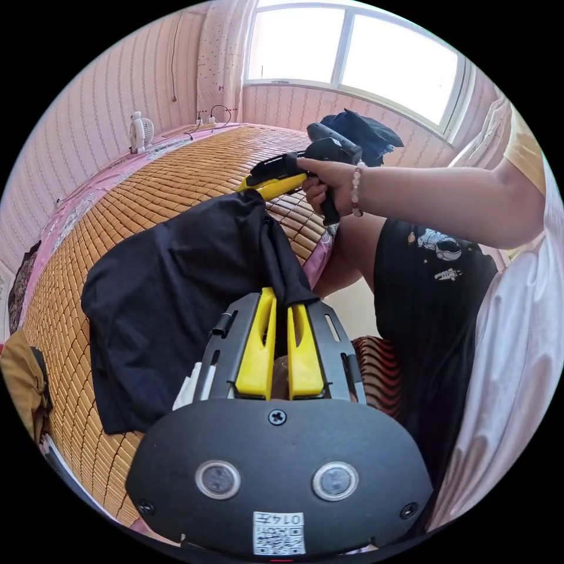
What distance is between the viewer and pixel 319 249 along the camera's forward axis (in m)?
0.268

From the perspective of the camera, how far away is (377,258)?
22.4cm

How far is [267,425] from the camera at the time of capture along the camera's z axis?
0.042 metres

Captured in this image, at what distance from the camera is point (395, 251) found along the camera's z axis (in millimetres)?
196

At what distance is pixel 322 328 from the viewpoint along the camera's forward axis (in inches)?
3.37

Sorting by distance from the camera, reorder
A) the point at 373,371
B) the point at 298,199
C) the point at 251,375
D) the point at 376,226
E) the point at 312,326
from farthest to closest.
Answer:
the point at 298,199 > the point at 376,226 > the point at 373,371 > the point at 312,326 > the point at 251,375

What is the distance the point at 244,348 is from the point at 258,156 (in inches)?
21.60

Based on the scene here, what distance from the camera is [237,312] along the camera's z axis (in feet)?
0.314

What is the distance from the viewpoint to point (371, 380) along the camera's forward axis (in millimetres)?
167

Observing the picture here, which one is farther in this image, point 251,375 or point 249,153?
point 249,153

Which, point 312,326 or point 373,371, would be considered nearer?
point 312,326

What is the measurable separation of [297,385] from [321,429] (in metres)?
0.022

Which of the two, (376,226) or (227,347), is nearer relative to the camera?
(227,347)

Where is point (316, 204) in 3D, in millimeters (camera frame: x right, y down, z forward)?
(46, -121, 220)

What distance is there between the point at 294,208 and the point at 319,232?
69mm

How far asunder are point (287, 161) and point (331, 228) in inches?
5.78

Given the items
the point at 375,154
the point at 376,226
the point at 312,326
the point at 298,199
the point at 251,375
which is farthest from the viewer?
the point at 375,154

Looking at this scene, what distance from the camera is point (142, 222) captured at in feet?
0.827

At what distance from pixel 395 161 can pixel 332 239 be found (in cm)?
117.6

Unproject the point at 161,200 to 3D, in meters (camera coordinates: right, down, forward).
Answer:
(-0.284, -0.199, 0.285)

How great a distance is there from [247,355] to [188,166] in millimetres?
572

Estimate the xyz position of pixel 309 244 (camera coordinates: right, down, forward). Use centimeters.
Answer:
(3.8, -6.7, 25.0)

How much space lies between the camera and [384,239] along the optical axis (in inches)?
8.45
